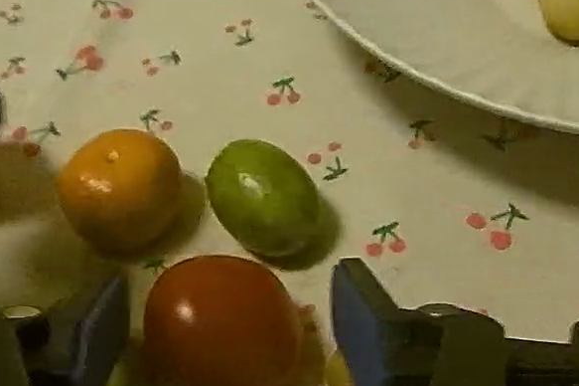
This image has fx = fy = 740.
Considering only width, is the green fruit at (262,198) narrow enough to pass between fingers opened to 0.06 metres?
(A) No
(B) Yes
B

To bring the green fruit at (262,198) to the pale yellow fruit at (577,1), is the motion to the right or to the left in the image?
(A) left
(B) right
B

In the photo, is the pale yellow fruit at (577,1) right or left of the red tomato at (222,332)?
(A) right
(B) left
A

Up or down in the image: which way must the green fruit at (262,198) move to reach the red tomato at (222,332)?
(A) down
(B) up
A

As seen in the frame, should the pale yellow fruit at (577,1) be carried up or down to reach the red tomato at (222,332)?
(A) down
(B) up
A

